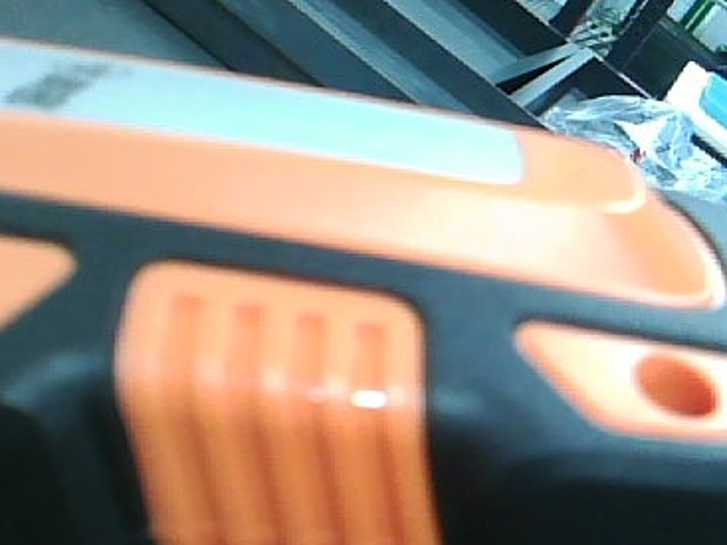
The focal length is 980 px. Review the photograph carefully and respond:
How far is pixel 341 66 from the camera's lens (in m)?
0.79

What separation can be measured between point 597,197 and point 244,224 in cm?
3.1

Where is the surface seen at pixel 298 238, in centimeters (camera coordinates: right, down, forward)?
(-0.5, -0.3, 7.7)

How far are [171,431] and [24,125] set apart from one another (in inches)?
1.30

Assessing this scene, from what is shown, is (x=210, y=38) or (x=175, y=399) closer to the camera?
(x=175, y=399)

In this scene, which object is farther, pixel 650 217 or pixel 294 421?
pixel 650 217

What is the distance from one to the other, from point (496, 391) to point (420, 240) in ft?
0.06

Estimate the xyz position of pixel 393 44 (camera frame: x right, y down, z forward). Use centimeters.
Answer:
(3.1, -23.7, 102.8)

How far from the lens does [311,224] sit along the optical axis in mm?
78

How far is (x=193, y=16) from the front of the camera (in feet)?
2.71

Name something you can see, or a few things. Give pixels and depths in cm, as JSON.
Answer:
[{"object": "scanner gun", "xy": [353, 409], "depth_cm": 6.2}]

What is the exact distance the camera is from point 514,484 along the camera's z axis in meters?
0.06

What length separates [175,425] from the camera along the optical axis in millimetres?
62

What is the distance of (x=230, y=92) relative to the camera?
9.4 cm

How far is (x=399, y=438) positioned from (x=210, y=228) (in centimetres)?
2.4

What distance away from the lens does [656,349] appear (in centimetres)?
7.2

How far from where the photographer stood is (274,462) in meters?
0.06

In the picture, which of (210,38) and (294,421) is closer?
(294,421)
